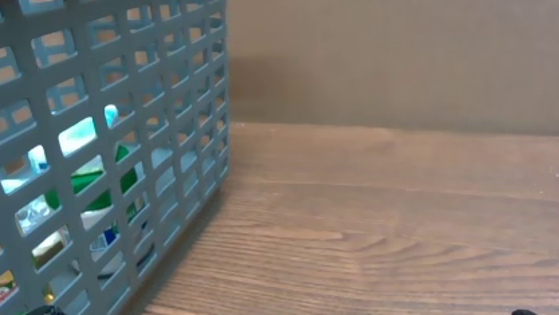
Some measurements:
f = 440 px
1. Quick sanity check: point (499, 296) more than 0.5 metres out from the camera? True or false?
false
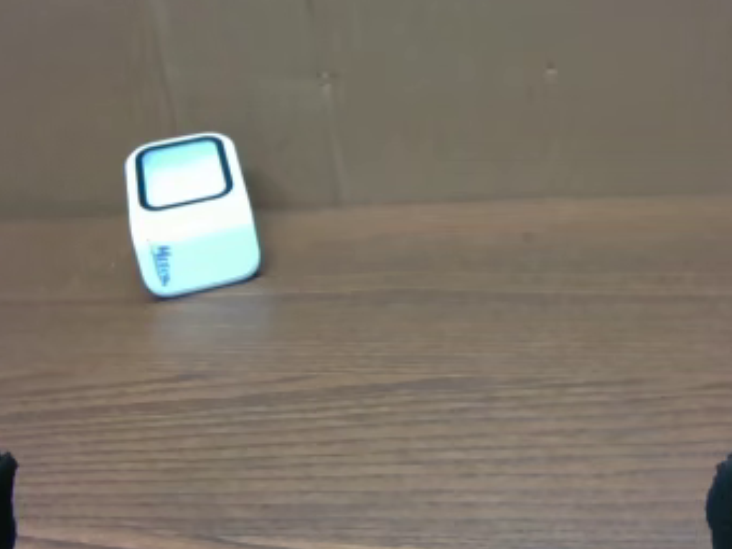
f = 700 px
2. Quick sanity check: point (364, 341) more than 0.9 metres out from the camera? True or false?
false
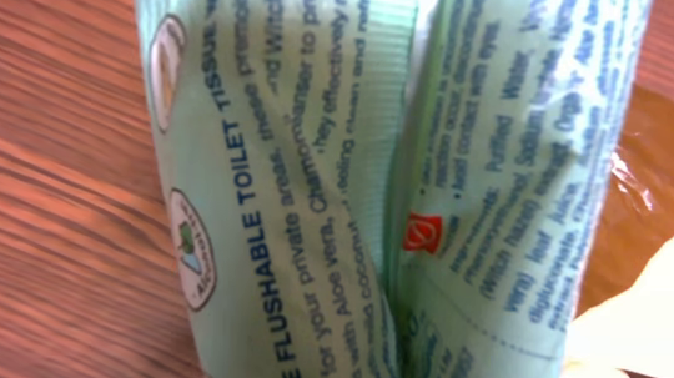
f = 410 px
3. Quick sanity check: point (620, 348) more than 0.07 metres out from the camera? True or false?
true
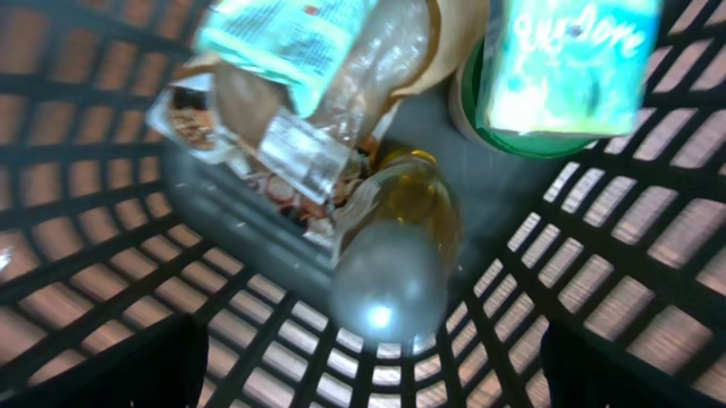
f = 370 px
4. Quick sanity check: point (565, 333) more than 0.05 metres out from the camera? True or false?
true
